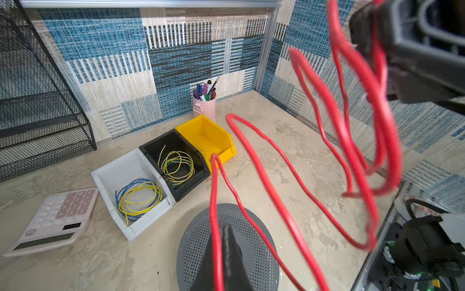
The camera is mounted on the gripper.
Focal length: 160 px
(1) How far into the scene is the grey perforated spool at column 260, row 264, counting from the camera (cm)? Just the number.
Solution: 31.7
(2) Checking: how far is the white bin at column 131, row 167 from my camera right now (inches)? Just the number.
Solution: 18.5
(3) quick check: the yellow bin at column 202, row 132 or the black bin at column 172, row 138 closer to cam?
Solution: black bin
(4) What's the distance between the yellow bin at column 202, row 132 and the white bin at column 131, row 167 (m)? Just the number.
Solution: 0.266
